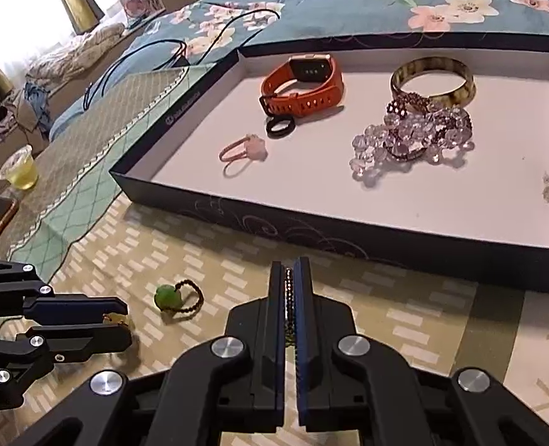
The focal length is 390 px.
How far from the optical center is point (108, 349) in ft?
0.599

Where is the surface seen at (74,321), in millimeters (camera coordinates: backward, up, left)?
(-193, -58, 112)

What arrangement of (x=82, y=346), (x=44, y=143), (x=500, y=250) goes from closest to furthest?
(x=500, y=250), (x=82, y=346), (x=44, y=143)

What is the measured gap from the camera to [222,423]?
0.073 meters

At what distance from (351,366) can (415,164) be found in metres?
0.162

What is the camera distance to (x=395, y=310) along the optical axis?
16.2 centimetres

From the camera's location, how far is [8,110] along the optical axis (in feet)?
5.614

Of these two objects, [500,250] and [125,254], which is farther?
[125,254]

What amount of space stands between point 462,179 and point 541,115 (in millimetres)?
80

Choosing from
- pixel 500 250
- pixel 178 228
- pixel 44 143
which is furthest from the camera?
pixel 44 143

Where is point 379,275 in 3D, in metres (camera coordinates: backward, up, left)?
(-0.177, -0.026, -0.049)

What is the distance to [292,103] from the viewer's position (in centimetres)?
27.6

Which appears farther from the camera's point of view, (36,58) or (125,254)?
(36,58)

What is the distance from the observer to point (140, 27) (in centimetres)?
215.4

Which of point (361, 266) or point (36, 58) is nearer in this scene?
point (361, 266)

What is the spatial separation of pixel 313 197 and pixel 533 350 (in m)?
0.148

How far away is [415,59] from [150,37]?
974 mm

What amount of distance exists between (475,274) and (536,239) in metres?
0.039

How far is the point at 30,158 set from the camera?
401mm

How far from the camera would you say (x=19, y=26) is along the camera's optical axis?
1828 millimetres

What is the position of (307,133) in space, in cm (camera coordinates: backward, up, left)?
(-26.8, 6.3, -2.4)

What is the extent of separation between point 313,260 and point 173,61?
2.402 feet

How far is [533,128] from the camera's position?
193mm
